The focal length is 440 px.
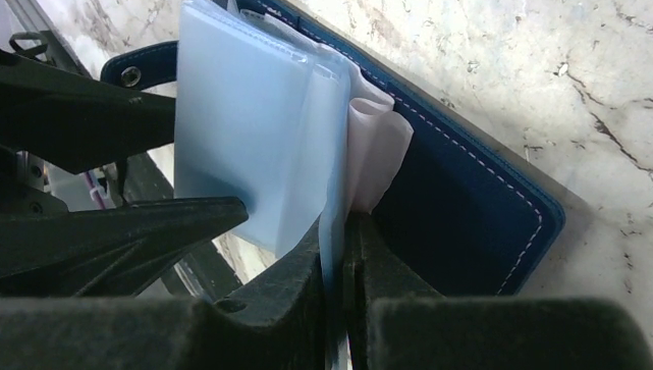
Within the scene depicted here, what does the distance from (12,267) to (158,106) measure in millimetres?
77

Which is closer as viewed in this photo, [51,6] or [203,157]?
[203,157]

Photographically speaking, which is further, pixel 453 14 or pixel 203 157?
pixel 203 157

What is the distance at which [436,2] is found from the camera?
0.352 ft

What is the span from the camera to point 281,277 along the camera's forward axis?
9.0 cm

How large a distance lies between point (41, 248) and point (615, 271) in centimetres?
15.6

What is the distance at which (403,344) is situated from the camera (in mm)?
32

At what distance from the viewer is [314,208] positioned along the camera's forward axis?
163 mm

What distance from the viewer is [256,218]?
187 mm

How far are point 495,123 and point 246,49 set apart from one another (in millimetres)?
88

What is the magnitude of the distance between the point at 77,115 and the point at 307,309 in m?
0.141

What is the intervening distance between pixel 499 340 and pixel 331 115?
0.369 ft

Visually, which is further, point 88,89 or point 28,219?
point 88,89

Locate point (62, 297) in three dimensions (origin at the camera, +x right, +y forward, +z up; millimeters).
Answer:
(-90, 160, -38)

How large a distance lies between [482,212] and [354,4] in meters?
0.071

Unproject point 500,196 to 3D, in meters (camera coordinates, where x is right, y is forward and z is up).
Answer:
(0.043, 0.106, -0.003)

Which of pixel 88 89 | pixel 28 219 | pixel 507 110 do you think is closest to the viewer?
pixel 507 110

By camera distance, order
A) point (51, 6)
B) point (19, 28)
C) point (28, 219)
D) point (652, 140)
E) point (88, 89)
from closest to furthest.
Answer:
point (652, 140) → point (28, 219) → point (88, 89) → point (51, 6) → point (19, 28)

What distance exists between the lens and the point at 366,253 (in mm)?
103

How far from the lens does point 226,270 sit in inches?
11.09

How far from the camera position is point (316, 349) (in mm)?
81

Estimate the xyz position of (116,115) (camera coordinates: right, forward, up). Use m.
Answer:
(-0.082, 0.179, 0.027)

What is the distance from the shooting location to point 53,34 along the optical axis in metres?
0.452
